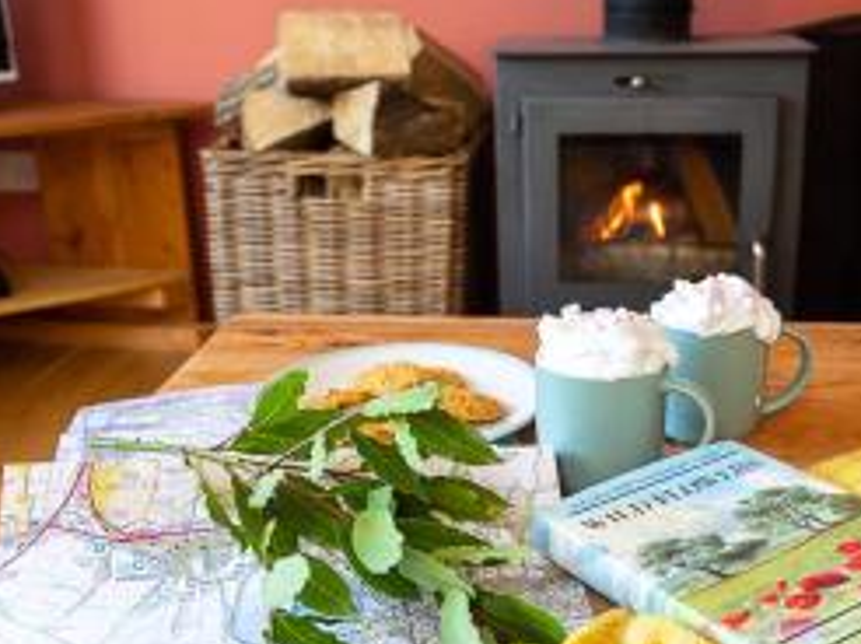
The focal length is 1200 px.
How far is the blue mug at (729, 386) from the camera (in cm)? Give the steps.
Edges: (672, 373), (811, 373)
Physical size ≈ 10.5 cm
Apparent size = 811 − 672 = 139 px
Depth = focal length × physical size / apparent size = 1200 × 10.5 / 139 = 90.6 cm
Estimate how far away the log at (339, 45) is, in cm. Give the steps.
Edges: (272, 50), (422, 50)
Physical size ≈ 24.8 cm
Apparent size = 422 − 272 = 150 px
Depth = focal length × physical size / apparent size = 1200 × 24.8 / 150 = 198.4 cm
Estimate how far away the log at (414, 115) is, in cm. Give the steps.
Edges: (331, 102), (472, 136)
Physical size ≈ 24.4 cm
Apparent size = √((472 − 331)² + (136 − 102)²) = 145 px
Depth = focal length × physical size / apparent size = 1200 × 24.4 / 145 = 201.9 cm
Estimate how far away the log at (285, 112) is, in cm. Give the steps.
Edges: (239, 116), (331, 116)
Physical size ≈ 15.8 cm
Apparent size = 331 − 239 = 92 px
Depth = focal length × physical size / apparent size = 1200 × 15.8 / 92 = 206.1 cm
